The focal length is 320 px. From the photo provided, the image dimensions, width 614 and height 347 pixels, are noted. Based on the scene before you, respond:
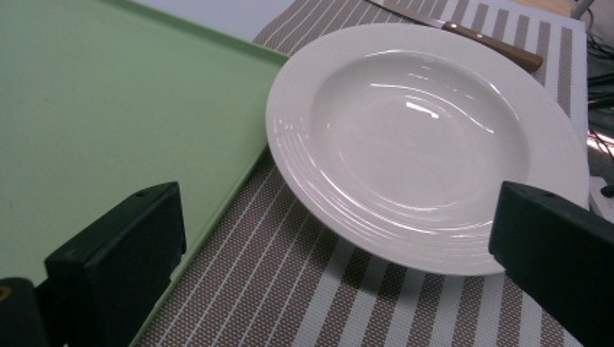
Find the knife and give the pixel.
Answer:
(478, 41)

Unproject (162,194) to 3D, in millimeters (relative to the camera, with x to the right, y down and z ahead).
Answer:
(-37, 5, 81)

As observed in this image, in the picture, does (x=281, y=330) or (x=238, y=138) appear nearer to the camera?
(x=281, y=330)

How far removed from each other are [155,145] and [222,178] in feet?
0.191

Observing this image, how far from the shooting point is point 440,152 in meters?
0.235

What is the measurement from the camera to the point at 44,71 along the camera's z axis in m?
0.260

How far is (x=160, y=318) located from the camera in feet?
0.557

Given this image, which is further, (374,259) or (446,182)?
(446,182)

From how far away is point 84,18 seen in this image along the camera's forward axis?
0.300 meters

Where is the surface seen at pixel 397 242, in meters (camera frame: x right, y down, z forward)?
(0.051, 0.038, 0.173)

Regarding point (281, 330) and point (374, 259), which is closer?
point (281, 330)

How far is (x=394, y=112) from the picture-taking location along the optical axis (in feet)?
0.827

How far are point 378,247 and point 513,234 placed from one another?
91mm

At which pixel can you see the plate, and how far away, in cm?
(426, 138), 24.1 cm

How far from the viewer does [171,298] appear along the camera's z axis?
176 mm

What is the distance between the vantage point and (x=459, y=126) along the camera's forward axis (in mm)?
247

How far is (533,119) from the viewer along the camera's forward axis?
228 mm

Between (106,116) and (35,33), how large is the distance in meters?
0.133

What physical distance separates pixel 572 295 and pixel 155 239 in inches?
3.75

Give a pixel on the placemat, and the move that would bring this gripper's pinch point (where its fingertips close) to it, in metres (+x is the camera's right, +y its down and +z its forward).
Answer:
(288, 289), offset (-0.019, 0.059, 0.071)
